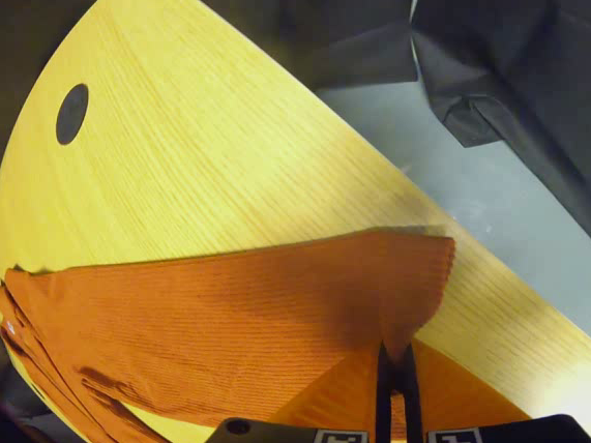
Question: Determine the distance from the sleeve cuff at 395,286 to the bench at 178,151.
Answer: 13.8 centimeters

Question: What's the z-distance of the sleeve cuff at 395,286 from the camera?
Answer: 13.4 centimeters

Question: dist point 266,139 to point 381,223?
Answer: 7.0 centimeters

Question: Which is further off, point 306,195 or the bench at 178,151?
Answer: the bench at 178,151

